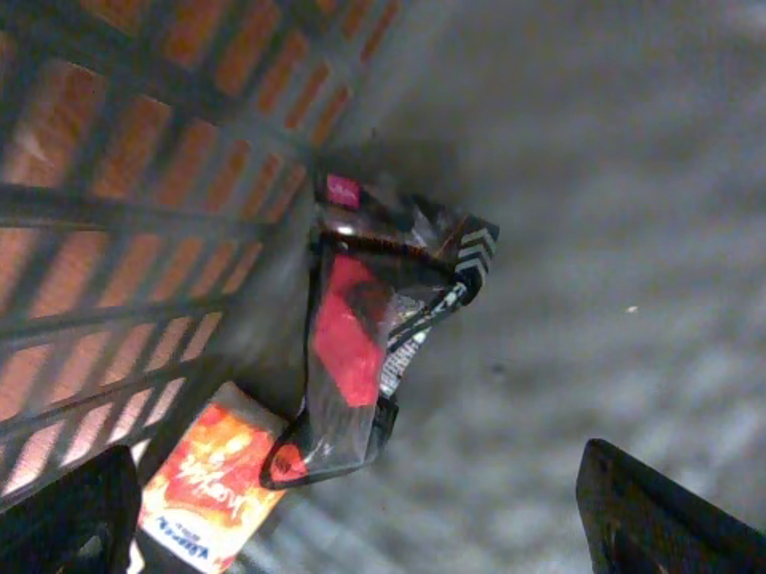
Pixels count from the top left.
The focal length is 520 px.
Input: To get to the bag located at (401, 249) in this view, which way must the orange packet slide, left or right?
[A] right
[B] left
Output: A
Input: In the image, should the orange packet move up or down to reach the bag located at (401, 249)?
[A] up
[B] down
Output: A
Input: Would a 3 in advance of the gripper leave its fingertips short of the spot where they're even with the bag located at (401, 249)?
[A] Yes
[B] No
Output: A
